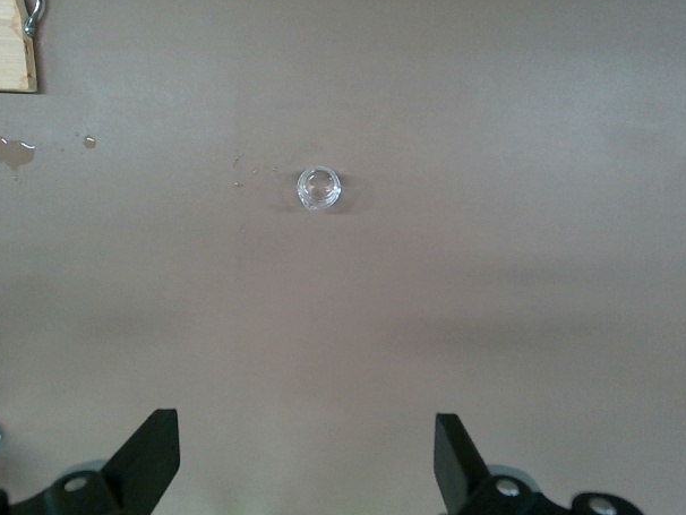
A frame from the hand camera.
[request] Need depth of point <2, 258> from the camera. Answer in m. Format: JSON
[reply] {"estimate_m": 0.570}
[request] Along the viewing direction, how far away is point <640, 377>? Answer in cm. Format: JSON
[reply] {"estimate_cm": 62.1}
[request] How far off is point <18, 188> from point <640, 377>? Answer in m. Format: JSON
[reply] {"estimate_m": 0.880}
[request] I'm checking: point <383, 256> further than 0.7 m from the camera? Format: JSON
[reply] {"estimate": false}
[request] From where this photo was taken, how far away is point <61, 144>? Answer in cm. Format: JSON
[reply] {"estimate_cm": 54.0}
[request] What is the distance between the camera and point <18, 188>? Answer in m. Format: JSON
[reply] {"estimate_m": 0.551}
